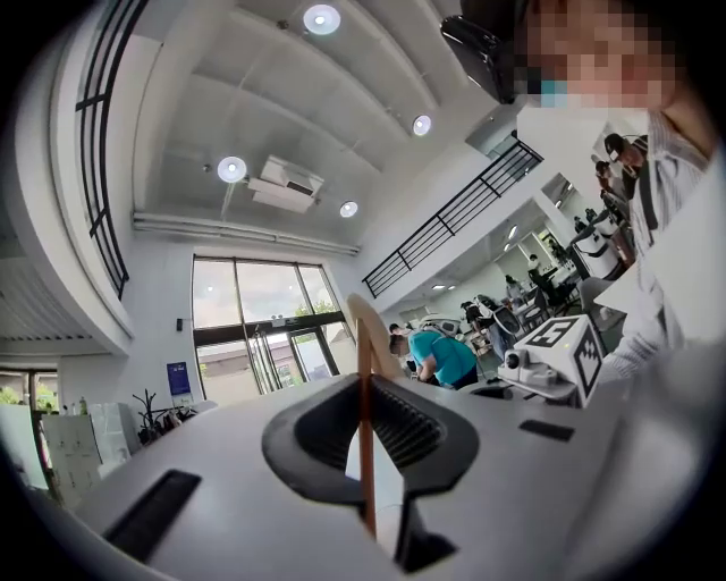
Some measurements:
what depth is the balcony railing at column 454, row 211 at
4062 millimetres
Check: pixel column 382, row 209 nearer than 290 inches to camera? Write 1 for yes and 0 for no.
1
